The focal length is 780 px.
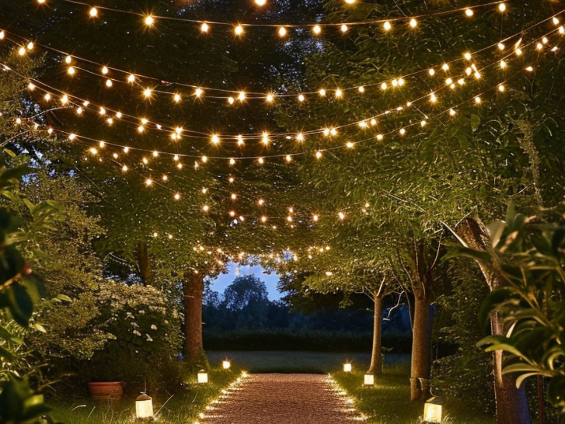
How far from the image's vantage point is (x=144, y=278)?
57.0 feet

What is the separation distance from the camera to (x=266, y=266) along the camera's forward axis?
2409 centimetres

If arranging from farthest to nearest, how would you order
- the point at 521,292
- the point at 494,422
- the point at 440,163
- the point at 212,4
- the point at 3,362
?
the point at 212,4 → the point at 494,422 → the point at 440,163 → the point at 3,362 → the point at 521,292

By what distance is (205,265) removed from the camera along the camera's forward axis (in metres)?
21.5

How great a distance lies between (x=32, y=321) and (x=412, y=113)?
4.51m

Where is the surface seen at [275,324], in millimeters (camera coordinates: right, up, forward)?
(-508, -8023, 55565)

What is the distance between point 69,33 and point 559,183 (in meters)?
10.8

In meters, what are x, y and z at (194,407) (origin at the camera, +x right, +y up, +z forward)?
(-1.40, -3.10, 12.32)

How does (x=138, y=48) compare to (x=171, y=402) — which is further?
(x=138, y=48)

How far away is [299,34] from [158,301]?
30.1ft

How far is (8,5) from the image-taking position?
15.1 metres

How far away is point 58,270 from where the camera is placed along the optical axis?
9016 mm

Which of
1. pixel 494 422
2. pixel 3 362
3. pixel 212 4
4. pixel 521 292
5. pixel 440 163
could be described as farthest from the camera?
pixel 212 4

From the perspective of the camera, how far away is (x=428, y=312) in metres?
15.1

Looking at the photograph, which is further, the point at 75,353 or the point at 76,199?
the point at 75,353

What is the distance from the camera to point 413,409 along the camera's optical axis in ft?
41.4

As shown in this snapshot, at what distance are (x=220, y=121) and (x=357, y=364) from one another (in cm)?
1321

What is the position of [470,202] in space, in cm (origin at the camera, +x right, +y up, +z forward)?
(192, 10, 802)

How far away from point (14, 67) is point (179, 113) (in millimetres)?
7950

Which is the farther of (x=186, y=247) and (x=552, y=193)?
(x=186, y=247)

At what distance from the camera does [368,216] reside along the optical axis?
10.9 meters

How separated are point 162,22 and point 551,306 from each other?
13.9 m

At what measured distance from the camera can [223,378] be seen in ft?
65.9
